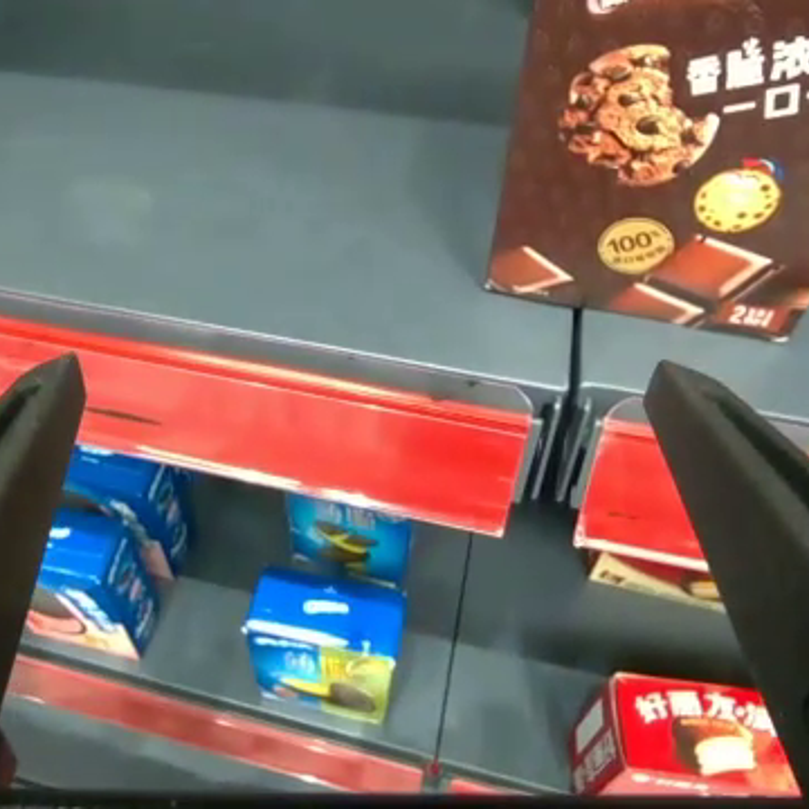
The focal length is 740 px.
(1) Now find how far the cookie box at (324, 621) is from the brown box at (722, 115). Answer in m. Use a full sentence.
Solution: The direct distance between the brown box at (722, 115) and the cookie box at (324, 621) works out to 0.382 m.
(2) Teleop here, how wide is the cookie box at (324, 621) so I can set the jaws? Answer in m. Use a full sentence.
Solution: The width of the cookie box at (324, 621) is 0.098 m.
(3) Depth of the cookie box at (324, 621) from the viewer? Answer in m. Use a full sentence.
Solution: By my estimate, the cookie box at (324, 621) is 0.478 m from the camera.
